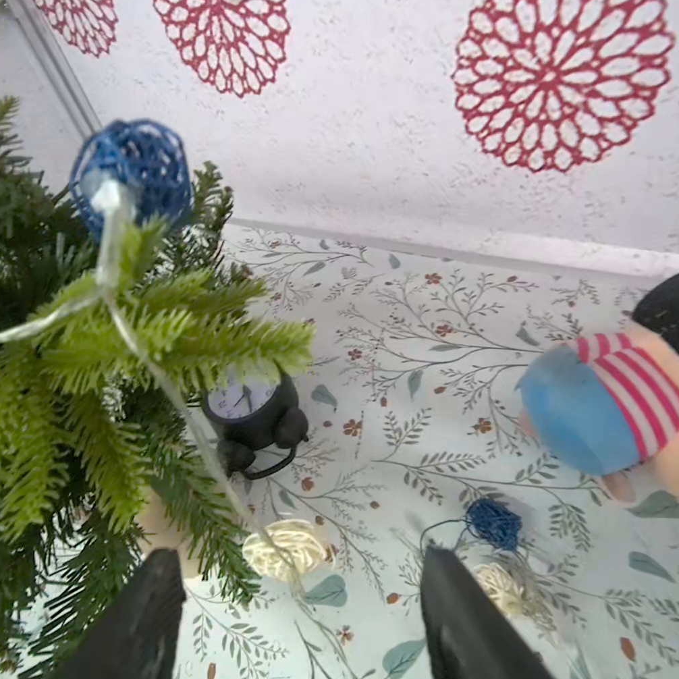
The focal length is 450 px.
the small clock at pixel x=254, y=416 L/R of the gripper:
left
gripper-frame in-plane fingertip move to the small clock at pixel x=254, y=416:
4.4 cm left, then 16.4 cm down
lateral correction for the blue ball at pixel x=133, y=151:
left
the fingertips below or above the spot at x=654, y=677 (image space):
above
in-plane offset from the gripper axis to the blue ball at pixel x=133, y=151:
4.0 cm left, then 7.3 cm up
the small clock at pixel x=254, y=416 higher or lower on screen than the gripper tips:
higher
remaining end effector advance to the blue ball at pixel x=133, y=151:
4.7 cm
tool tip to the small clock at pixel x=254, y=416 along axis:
26.2 cm
